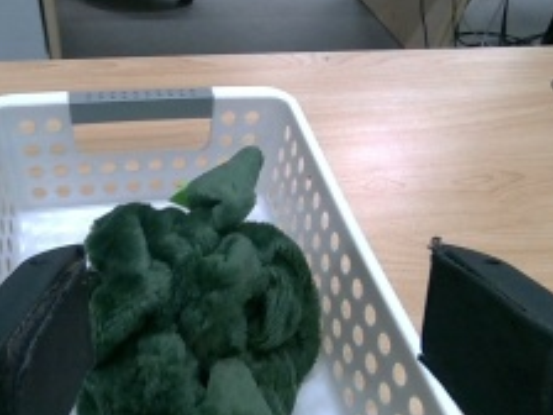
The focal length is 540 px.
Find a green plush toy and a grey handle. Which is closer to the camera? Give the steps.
Green plush toy: at (203, 302), depth ~ 18.9 cm
Grey handle: at (149, 104), depth ~ 29.5 cm
Depths: 18.9 < 29.5
Answer: green plush toy
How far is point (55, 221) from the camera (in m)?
0.325
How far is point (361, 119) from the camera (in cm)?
43.0
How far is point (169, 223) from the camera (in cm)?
21.5
